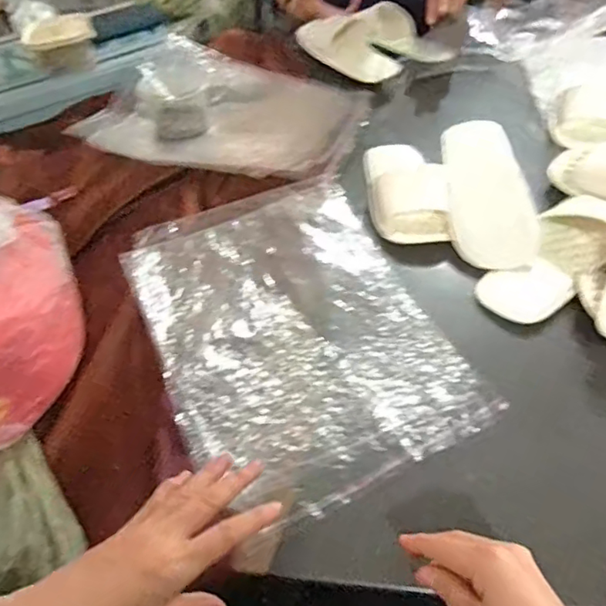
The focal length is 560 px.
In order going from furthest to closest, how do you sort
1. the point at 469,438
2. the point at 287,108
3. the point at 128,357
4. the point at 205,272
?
the point at 287,108
the point at 205,272
the point at 128,357
the point at 469,438

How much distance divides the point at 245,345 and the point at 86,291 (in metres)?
0.234

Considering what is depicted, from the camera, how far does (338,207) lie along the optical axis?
74.0cm

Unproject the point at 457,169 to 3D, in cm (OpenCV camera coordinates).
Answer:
(20.5, -17.8, 74.6)

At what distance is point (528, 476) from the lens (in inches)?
20.63

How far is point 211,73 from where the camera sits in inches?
37.78

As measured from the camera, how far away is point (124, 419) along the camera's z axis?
56.1 cm

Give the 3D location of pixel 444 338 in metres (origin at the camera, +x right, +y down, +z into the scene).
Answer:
(0.157, 0.039, 0.625)

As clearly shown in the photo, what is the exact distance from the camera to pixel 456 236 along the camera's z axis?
69.3 cm

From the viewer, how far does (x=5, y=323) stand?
1.695 feet

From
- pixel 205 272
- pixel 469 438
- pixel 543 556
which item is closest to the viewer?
pixel 543 556

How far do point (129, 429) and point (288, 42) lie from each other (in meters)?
0.790

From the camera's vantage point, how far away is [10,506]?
1.690ft

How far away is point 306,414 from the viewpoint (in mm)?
571

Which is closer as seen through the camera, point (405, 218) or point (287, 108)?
point (405, 218)

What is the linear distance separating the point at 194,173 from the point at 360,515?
53.5 centimetres

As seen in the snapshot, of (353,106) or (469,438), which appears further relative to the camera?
(353,106)

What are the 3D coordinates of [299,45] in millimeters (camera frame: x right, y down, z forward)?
(-6, -466, 1014)

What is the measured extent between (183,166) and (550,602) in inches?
27.49

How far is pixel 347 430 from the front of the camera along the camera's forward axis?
561 mm

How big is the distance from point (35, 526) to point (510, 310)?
53.6 centimetres

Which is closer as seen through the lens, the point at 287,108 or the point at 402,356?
the point at 402,356

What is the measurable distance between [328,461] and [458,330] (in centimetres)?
21.4
